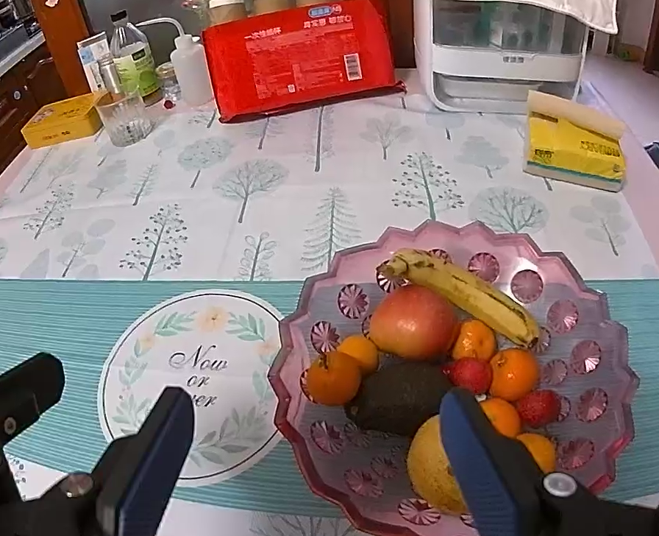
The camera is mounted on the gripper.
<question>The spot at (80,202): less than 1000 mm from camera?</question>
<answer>Yep.</answer>
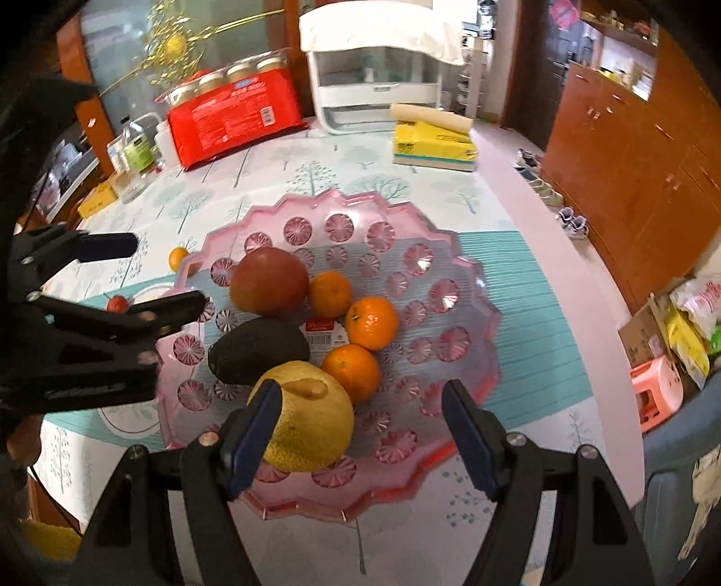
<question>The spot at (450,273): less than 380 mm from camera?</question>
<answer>Yep.</answer>
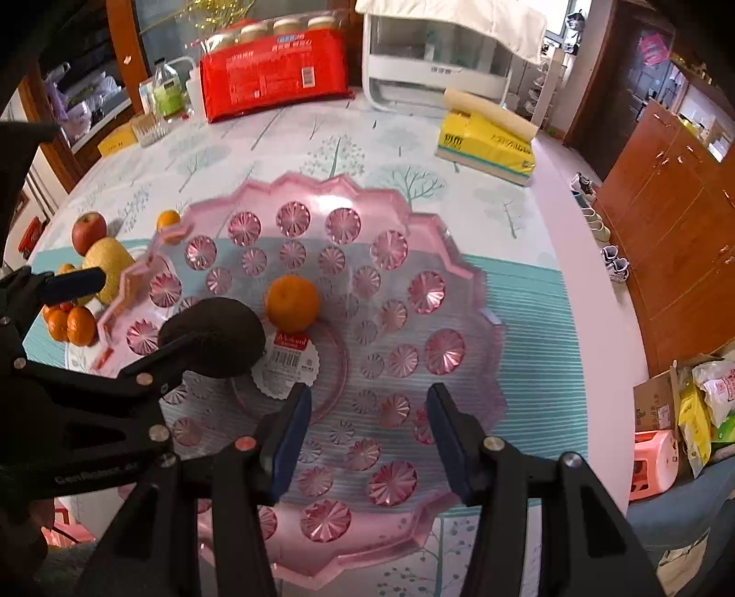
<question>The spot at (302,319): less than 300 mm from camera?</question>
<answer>Yep.</answer>
